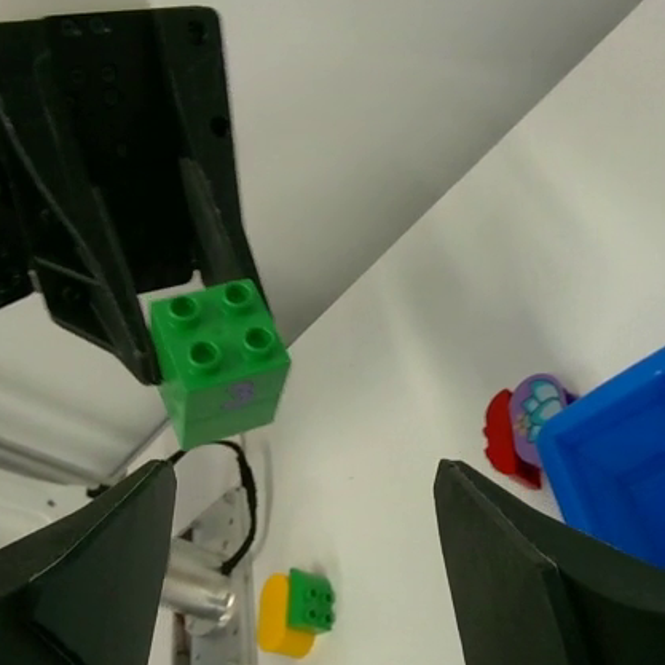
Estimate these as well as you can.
Suppose the image were accidentally flipped top-to-bottom. On which side of centre would the blue tray near <664, 466> then be, left or right?
Right.

Sweeping sideways from the photo's centre, which direction gets you to the edge without ever passing the blue tray near <664, 466>, right or left?
Left.

